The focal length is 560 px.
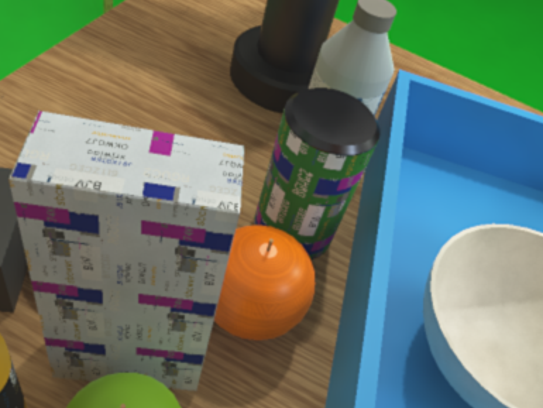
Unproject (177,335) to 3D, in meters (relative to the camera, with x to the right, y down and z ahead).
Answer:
(-0.051, 0.071, 0.300)

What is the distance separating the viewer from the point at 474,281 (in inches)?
17.13

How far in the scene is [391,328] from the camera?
16.24 inches

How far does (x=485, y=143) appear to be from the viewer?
539 millimetres

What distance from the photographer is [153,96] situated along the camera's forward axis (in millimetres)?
539

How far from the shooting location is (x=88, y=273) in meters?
0.259

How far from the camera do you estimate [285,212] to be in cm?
40.2

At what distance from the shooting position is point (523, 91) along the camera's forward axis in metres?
2.282

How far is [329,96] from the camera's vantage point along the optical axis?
38.6cm

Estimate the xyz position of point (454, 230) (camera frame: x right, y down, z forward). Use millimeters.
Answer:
(165, 24, 498)

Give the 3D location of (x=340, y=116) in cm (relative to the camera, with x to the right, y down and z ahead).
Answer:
(4.6, -5.7, 37.4)

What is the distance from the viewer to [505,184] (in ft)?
1.831
